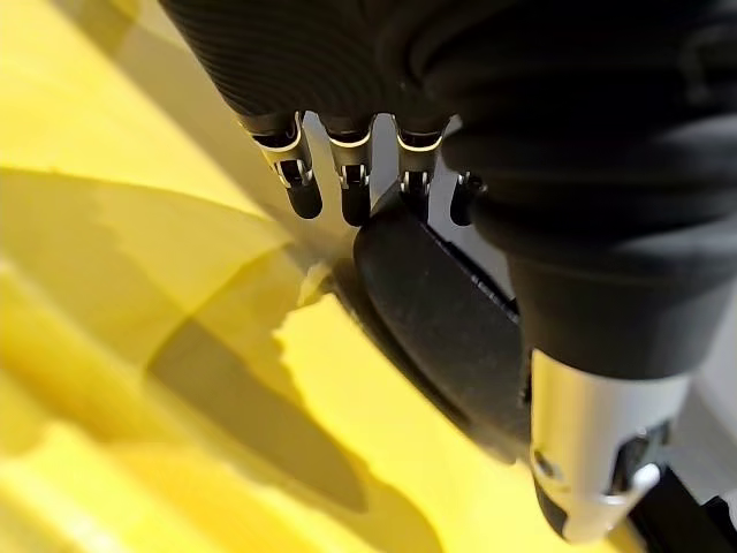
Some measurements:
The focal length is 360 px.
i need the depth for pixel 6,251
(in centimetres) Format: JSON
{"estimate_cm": 13.8}
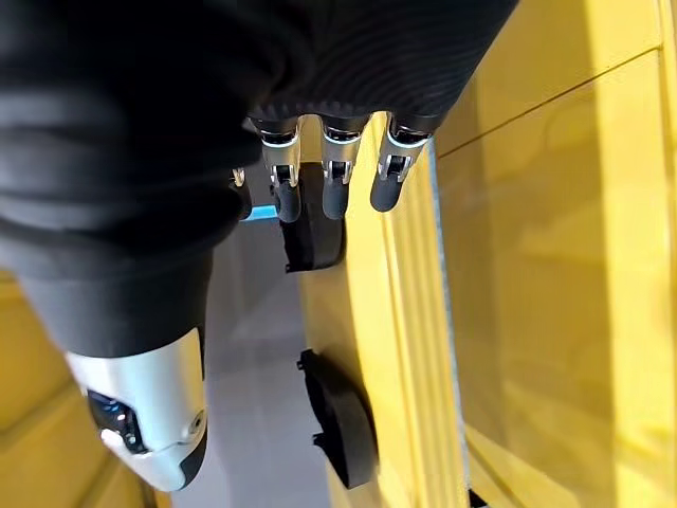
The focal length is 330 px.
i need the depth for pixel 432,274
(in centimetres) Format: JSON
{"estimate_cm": 23.4}
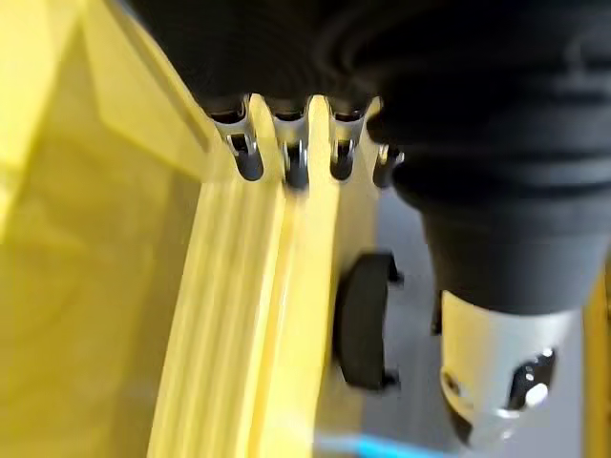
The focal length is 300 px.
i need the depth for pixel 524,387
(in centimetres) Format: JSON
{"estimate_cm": 9.6}
